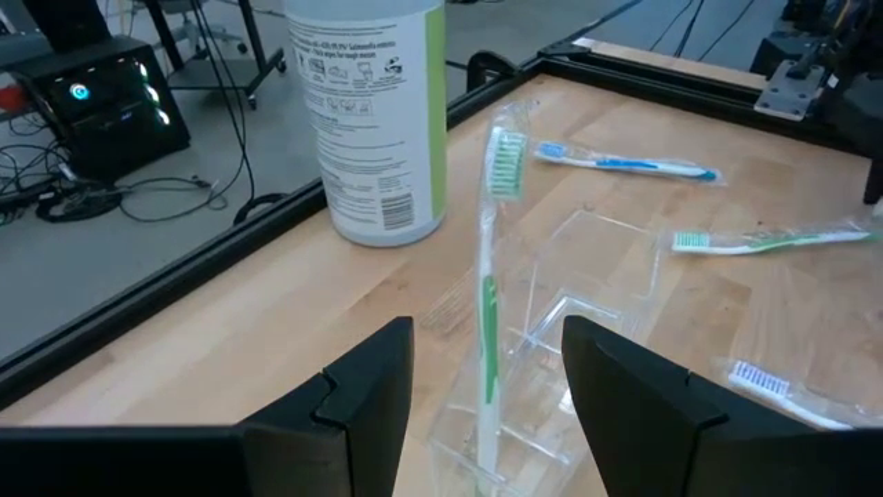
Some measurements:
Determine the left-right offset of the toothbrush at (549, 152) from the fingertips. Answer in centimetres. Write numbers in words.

Right: ten centimetres

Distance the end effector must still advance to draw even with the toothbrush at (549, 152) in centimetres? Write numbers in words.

Thirty-eight centimetres

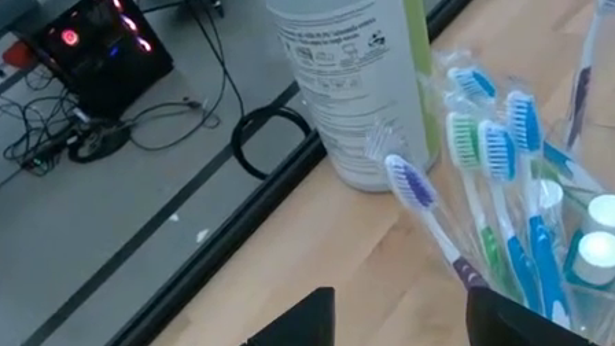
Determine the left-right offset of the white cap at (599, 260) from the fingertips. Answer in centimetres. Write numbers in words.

Right: eleven centimetres

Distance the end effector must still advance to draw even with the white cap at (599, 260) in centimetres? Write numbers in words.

Eleven centimetres

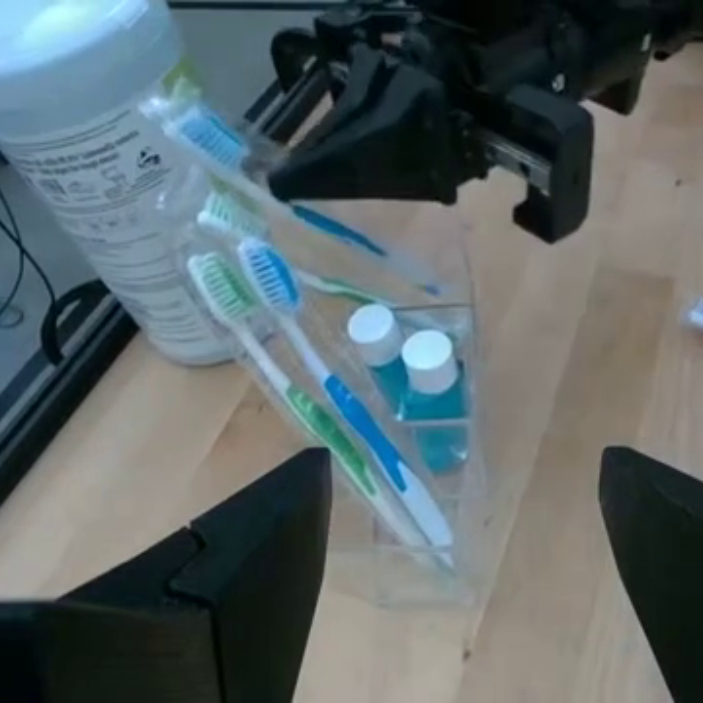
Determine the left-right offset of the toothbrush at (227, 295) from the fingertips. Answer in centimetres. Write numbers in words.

Left: eight centimetres

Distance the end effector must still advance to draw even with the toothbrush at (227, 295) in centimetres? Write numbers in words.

Fourteen centimetres

